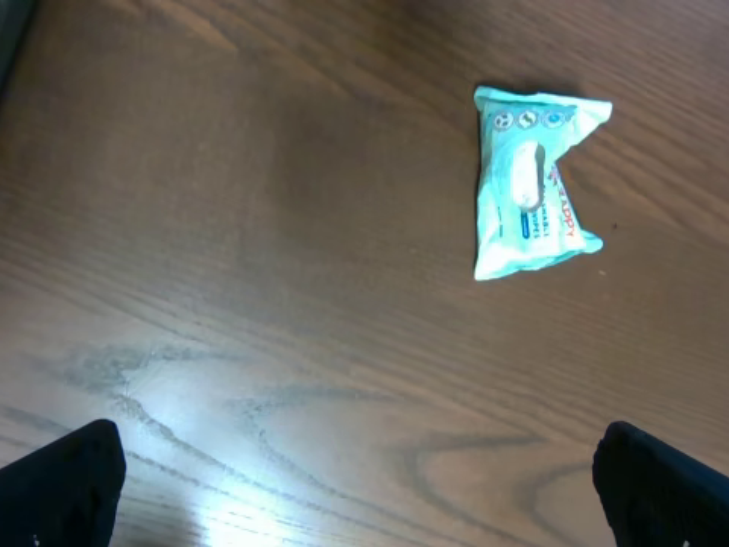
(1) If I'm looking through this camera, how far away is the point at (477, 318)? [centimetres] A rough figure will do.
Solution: About 35 cm
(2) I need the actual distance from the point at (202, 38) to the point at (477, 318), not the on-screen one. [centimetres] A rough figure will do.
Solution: About 26 cm
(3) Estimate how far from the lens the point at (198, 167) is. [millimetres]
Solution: About 307 mm
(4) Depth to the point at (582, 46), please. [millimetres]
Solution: About 357 mm
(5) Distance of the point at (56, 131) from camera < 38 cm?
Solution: Yes
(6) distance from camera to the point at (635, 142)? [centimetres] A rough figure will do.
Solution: About 37 cm
